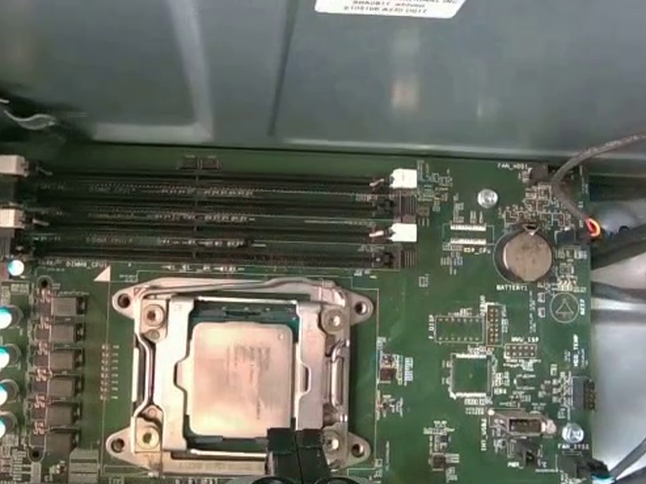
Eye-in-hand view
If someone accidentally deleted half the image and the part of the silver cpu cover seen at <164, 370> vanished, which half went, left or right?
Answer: Left.
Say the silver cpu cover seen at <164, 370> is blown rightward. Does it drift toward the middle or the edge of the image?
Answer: The middle.
